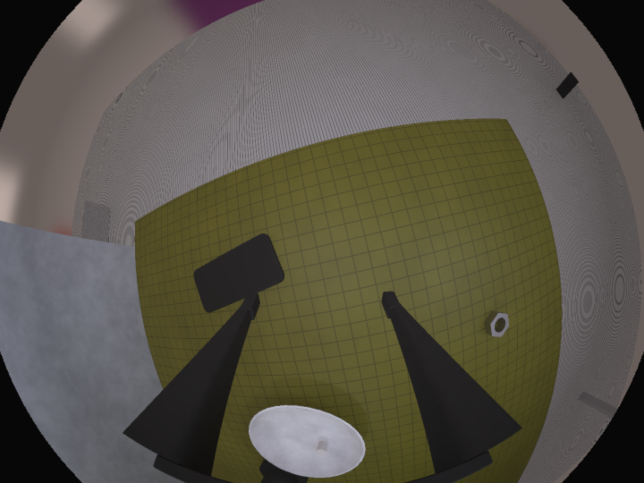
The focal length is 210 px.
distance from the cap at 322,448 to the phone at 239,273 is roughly 0.288 m
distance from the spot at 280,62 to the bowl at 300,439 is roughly 2.212 m
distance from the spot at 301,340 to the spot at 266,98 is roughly 1.634 m
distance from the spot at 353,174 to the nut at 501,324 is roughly 0.295 m
